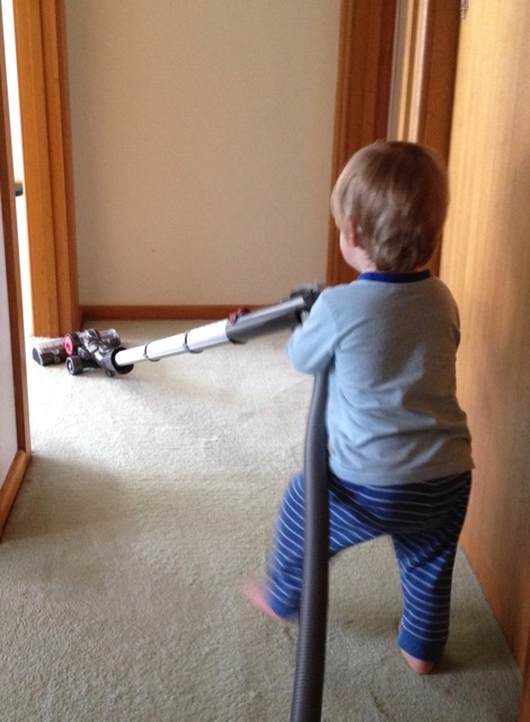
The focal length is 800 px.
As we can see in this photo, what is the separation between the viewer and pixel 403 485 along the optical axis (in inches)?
46.1

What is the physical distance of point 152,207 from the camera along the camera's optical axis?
123 inches

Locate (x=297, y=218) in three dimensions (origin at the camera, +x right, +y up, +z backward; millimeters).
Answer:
(128, 567, -3195)

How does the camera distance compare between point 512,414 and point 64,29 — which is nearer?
point 512,414

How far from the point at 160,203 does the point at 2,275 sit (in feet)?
4.74

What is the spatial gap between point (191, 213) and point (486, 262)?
1.88m

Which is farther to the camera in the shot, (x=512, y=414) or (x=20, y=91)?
(x=20, y=91)

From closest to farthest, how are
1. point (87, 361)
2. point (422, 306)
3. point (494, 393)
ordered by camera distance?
point (422, 306) → point (494, 393) → point (87, 361)

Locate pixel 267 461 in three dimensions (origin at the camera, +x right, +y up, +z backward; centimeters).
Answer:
(1, -25, -203)

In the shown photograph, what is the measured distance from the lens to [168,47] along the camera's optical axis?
9.67 feet

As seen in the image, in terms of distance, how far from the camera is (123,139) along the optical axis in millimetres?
3035

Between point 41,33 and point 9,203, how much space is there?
108cm

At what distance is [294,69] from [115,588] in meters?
2.19

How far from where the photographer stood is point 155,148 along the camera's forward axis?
3.06 metres

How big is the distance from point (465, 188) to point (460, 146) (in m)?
0.09

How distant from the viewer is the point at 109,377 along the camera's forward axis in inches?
101

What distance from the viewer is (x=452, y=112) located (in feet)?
5.31

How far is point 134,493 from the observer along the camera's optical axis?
1.84m

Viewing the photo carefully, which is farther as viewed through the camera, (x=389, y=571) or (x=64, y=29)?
(x=64, y=29)

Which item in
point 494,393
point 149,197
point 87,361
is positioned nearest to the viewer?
point 494,393

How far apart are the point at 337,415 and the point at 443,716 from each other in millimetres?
481

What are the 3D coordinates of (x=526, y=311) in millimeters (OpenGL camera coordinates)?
(416, 78, -1281)

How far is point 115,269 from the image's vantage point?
125 inches
